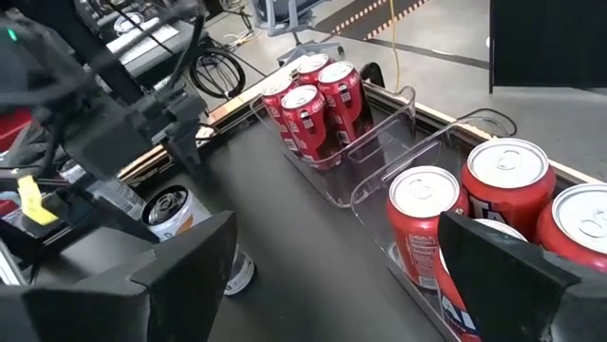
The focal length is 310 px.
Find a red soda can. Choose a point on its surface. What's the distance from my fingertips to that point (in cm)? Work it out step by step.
Where the fingertips would meet: at (338, 225), depth ≈ 10.9 cm
Red soda can: at (306, 115), depth ≈ 42.7 cm
Forward = object depth - fingertip depth = 42.7 - 10.9 = 31.8 cm
Right of the fingertips ≈ -1.3 cm
Down from the fingertips ≈ -9.8 cm
Straight-line distance = √(forward² + right² + down²) = √(31.8² + (-1.3)² + (-9.8)²) = 33.3 cm
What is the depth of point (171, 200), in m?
0.321
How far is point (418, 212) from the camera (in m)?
0.239
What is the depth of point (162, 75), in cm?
93.5
